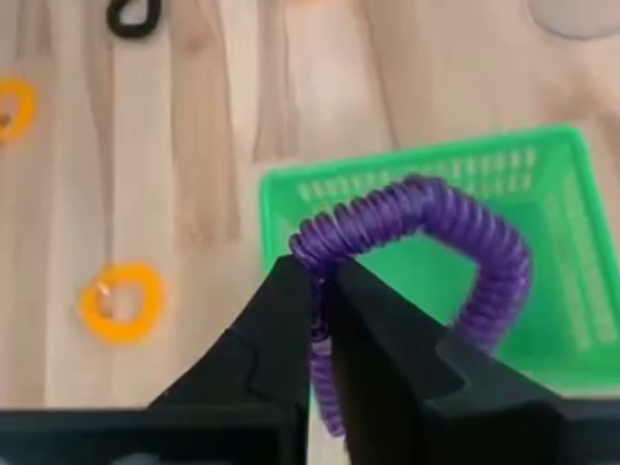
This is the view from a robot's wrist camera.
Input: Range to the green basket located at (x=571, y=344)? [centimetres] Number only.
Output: 27.2
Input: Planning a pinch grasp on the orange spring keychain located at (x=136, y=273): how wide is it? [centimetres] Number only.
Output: 4.9
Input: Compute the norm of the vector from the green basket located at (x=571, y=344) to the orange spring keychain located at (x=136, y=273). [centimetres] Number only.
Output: 24.1
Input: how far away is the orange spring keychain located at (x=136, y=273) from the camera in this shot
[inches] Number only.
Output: 14.1
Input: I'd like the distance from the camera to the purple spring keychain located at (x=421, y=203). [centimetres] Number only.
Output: 11.0
